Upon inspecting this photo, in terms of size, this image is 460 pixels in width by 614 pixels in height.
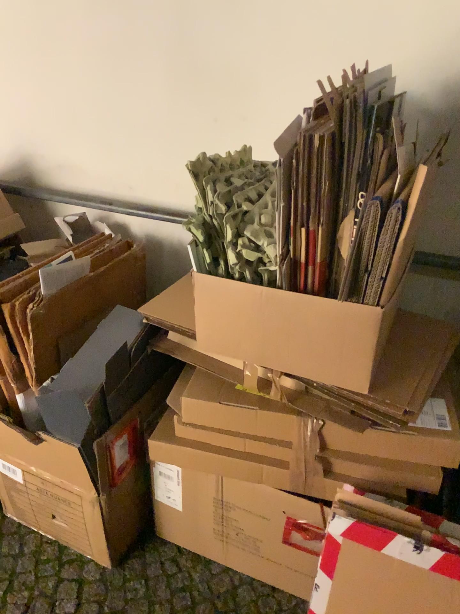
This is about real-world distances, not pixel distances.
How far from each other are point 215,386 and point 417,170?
2.08 ft

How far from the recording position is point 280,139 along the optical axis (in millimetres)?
945

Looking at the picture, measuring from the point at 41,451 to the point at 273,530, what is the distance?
637 millimetres

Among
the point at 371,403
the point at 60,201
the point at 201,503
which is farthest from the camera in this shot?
the point at 60,201

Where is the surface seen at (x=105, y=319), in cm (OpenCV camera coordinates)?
(-33, 5, 135)

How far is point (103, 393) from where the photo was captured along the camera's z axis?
119 centimetres

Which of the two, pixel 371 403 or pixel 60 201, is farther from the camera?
pixel 60 201

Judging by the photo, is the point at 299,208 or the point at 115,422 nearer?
the point at 299,208

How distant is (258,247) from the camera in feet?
3.35

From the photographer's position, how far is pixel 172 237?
5.41 ft

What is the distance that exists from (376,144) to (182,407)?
69 centimetres

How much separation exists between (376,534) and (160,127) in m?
1.19

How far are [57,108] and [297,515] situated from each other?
54.0 inches

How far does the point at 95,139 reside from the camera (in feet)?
5.20

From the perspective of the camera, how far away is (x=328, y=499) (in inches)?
43.9

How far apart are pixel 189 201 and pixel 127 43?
0.47 m

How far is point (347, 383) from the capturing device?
3.34 ft

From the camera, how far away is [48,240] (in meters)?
1.76

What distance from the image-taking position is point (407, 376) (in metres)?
1.06

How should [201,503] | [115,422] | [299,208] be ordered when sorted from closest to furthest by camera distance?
[299,208] < [115,422] < [201,503]

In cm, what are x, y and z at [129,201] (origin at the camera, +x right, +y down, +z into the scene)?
(-32, -32, 164)

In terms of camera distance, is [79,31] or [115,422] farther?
[79,31]

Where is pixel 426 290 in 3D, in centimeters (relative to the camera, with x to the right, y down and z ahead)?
(54, -3, 138)
